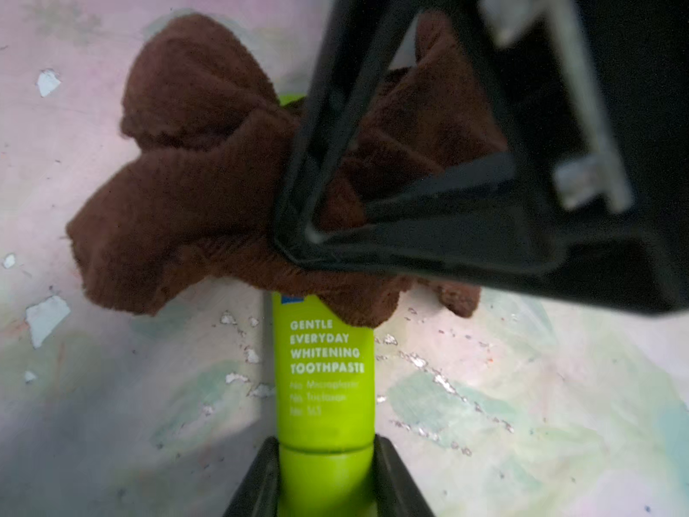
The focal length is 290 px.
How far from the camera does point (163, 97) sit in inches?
2.47

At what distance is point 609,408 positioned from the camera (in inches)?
4.49

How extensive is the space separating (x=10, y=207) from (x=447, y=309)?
0.553 feet

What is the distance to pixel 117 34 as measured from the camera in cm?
12.6

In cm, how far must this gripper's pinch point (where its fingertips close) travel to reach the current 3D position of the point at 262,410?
2.3

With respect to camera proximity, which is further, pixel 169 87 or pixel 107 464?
pixel 107 464

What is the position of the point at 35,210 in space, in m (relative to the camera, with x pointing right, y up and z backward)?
(-0.116, 0.017, -0.102)

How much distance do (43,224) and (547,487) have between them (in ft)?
0.670

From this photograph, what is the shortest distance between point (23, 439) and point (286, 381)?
3.48 inches

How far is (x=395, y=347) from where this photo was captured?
107 mm

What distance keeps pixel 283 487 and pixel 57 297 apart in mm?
99

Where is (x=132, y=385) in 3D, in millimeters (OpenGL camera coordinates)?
(-72, -40, -92)

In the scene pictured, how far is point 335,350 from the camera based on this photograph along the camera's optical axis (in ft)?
0.272

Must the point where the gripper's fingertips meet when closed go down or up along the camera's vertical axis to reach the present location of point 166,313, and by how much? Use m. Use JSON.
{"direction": "up", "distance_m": 0.036}

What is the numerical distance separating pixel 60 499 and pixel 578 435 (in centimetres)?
17.8

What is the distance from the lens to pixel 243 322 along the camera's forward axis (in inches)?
4.01

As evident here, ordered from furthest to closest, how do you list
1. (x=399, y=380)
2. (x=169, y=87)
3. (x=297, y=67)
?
(x=297, y=67) > (x=399, y=380) > (x=169, y=87)

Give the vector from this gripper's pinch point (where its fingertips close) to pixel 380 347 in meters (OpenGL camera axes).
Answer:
(0.019, 0.024, -0.014)

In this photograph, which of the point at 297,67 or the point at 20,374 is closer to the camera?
the point at 20,374

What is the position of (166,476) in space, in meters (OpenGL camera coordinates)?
(-0.058, -0.066, -0.087)

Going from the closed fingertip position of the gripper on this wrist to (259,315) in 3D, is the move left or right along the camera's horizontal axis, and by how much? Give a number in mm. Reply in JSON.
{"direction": "left", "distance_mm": 25}

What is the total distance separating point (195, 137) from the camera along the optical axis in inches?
2.58

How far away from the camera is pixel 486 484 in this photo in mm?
100

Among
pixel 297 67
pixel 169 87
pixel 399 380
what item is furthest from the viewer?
pixel 297 67

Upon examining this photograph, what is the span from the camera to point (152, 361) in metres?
0.095

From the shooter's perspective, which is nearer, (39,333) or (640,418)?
(39,333)

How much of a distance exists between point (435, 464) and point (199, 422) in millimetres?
82
